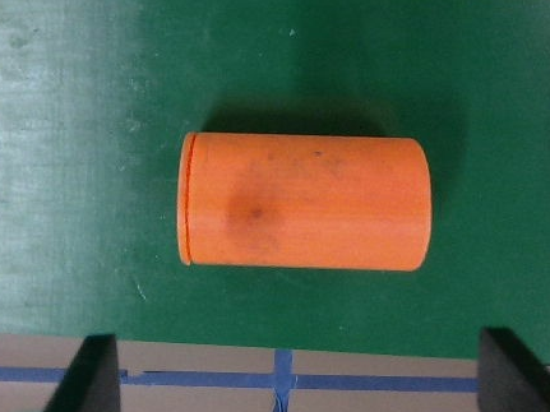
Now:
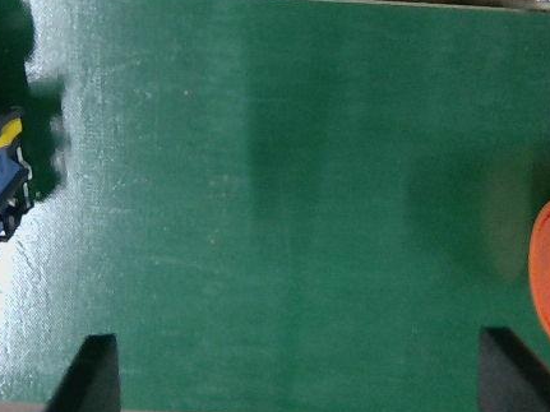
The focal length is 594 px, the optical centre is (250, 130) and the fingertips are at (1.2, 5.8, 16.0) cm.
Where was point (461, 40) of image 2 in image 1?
[424, 16]
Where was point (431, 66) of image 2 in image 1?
[405, 40]
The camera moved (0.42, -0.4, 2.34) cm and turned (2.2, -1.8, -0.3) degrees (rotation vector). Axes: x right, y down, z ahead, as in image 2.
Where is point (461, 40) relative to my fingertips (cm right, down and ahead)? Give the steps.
In image 1: (424, 16)
Lens distortion: small, but the shift is too small to rely on once the turn is undone
Estimated depth ≈ 17.9 cm
Right of the camera = (x - centre x) × depth / focal length = (461 - 250) × 17.9 / 594 = 6.4 cm
Down from the camera = (y - centre y) × depth / focal length = (40 - 130) × 17.9 / 594 = -2.7 cm
Offset = (right, down, depth) - fingertips = (6.4, -2.7, 17.9) - (1.2, 5.8, 16.0) = (5.2, -8.5, 1.9) cm
Between the fingers? no
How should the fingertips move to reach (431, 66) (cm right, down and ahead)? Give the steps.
In image 1: (405, 40)
Lens distortion: small
Without the rotation = (405, 40) rotated by (-2.2, 1.8, 0.3) degrees = (425, 63)
Disparity in x = 425 - 431 = -6 px, too small to triangulate
Estimated depth ≈ 18.2 cm
Right of the camera = (x - centre x) × depth / focal length = (431 - 250) × 18.2 / 594 = 5.5 cm
Down from the camera = (y - centre y) × depth / focal length = (66 - 130) × 18.2 / 594 = -2.0 cm
Offset = (right, down, depth) - fingertips = (5.5, -2.0, 18.2) - (1.2, 5.8, 16.0) = (4.3, -7.8, 2.2) cm
Between the fingers? no
